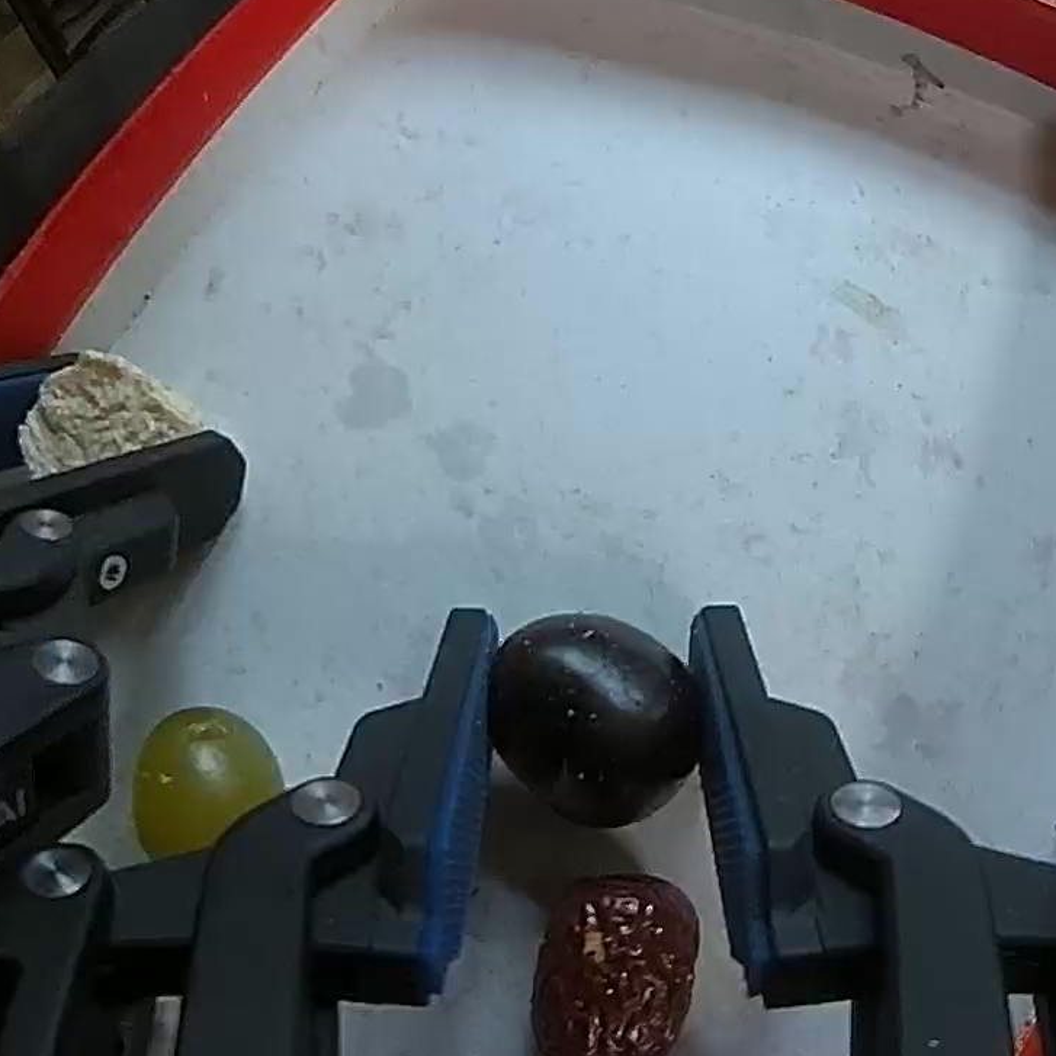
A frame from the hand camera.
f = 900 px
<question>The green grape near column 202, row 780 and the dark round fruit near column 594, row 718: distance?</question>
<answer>roughly 5.4 centimetres</answer>
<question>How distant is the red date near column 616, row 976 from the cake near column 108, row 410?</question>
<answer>roughly 11.4 centimetres</answer>
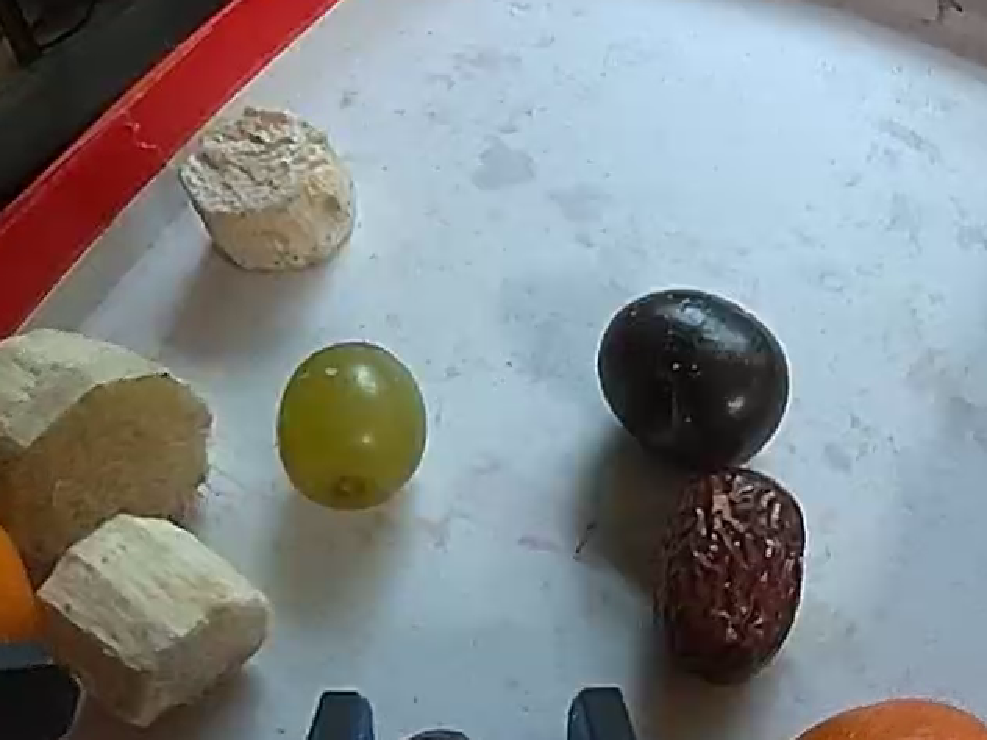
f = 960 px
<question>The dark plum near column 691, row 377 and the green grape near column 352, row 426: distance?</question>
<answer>roughly 5.0 centimetres</answer>
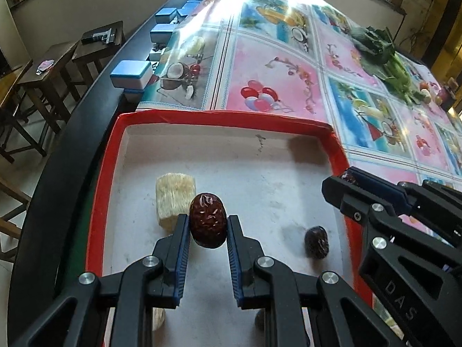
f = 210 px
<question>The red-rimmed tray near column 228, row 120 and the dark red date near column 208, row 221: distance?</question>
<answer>roughly 9.9 centimetres</answer>
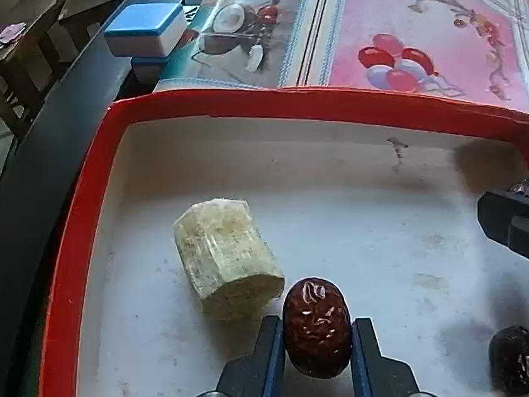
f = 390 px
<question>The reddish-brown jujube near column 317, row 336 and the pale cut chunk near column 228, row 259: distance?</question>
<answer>roughly 3.7 centimetres</answer>
